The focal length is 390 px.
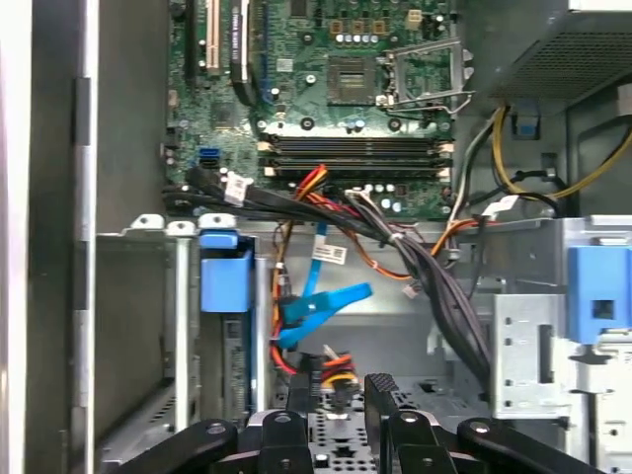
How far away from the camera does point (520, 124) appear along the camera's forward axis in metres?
0.35

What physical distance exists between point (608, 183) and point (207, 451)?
0.34 metres

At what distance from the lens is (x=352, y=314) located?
34.9 centimetres

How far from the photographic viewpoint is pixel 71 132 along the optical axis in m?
0.18

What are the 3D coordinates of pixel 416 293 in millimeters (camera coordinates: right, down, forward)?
(90, 46, 345)

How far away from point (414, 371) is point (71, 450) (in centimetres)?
26.4

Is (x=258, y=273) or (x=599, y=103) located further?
(x=599, y=103)

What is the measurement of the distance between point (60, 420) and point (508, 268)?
0.825ft

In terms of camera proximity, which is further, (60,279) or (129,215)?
(129,215)

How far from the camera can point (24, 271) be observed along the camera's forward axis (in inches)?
6.86

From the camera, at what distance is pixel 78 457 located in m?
0.18

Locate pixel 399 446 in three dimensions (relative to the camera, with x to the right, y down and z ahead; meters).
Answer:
(0.021, 0.050, 0.095)

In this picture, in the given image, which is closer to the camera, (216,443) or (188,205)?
(216,443)

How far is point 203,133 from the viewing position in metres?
0.33

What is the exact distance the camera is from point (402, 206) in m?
0.33

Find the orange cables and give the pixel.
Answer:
[336,374]

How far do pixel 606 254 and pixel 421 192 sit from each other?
0.552 ft

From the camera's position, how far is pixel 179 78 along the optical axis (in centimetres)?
33.5
